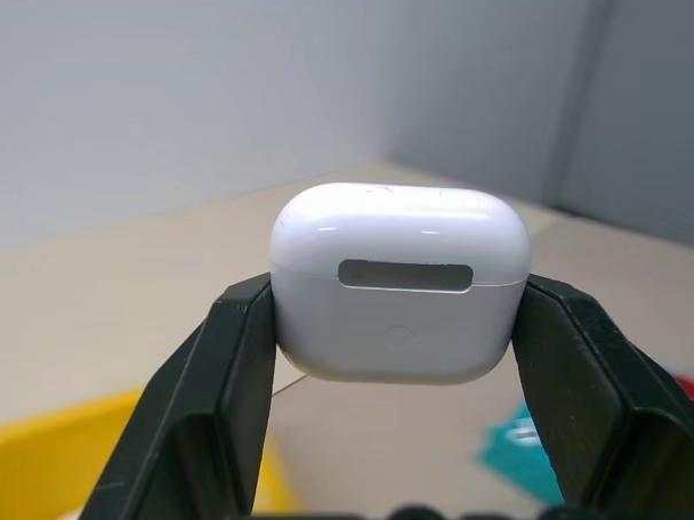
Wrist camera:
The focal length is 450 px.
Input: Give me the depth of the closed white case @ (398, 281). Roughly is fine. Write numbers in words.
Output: Eight centimetres
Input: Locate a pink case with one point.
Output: Pink case not visible
